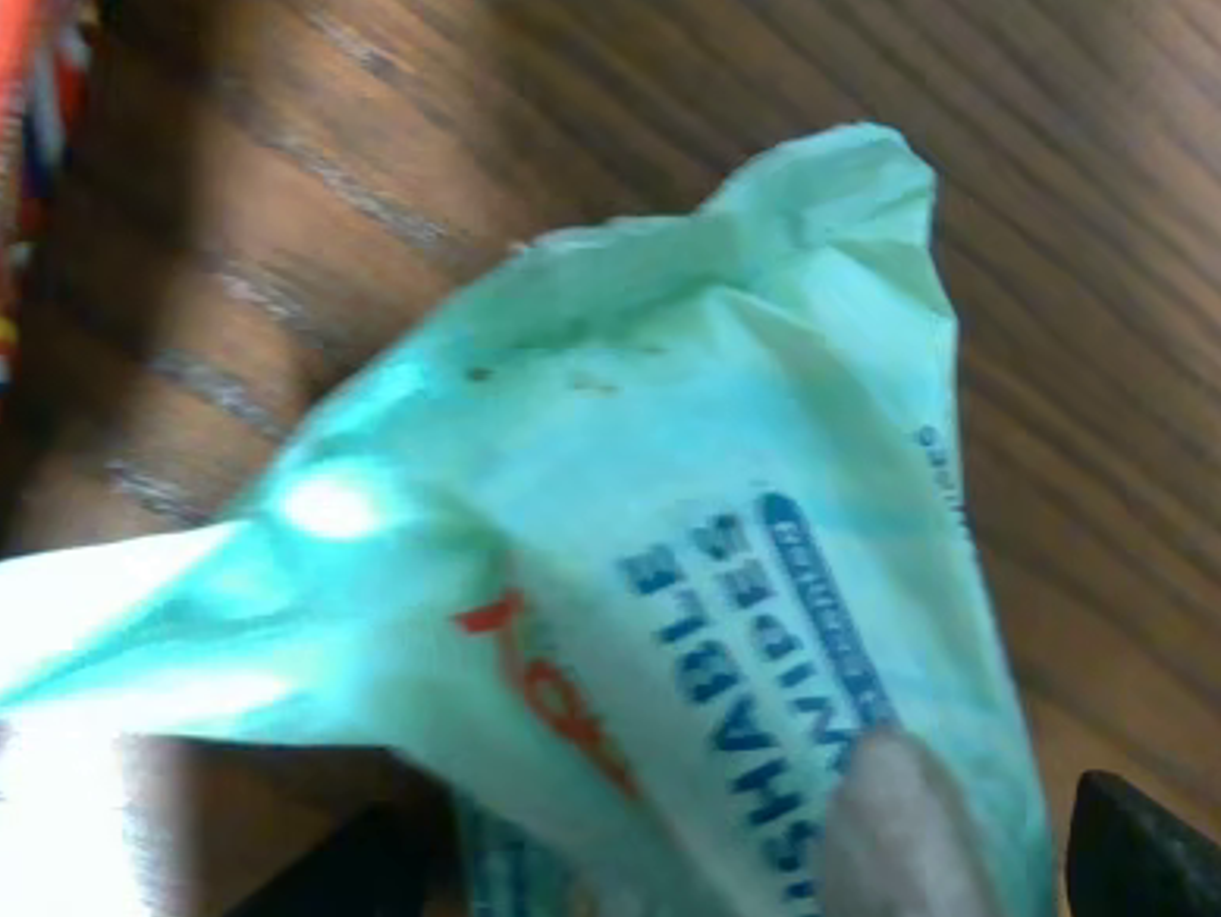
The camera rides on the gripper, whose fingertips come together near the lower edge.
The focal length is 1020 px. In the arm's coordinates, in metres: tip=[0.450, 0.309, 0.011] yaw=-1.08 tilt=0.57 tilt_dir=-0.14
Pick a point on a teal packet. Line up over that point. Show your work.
Teal packet: pixel (588, 576)
Going straight down, the gripper lands at: (713, 881)
Offset right in the image ≈ -0.018 m
Offset up in the image ≈ 0.030 m
Image right, in the arm's axes = (cos(yaw), sin(yaw)) = (cos(-1.08), sin(-1.08)) = (0.471, -0.882)
Image up, in the arm's axes = (-sin(yaw), cos(yaw)) = (0.882, 0.471)
Move = offset right × image right + offset up × image up = -0.018 × (0.471, -0.882) + 0.030 × (0.882, 0.471) = (0.018, 0.030) m
Goal = tip + move = (0.450, 0.309) + (0.018, 0.030) = (0.468, 0.339) m
Length of the move = √(0.018² + 0.030²) = 0.035 m
Lined up to begin with (within 0.02 m)? 0.035 ≥ 0.02, so no
